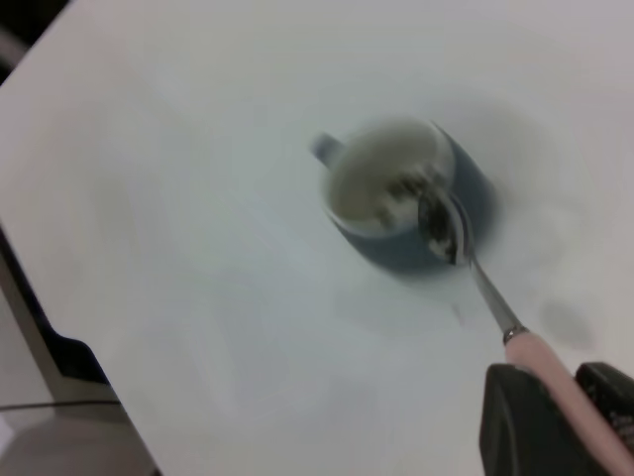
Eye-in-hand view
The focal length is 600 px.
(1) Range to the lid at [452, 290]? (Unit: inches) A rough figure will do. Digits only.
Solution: No lid in this image
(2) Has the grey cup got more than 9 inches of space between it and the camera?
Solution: Yes
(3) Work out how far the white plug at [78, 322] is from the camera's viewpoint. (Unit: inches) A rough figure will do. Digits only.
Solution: Not found
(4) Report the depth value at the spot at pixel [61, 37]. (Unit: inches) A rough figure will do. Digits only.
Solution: 29
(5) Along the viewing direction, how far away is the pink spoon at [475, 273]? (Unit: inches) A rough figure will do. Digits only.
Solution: 15
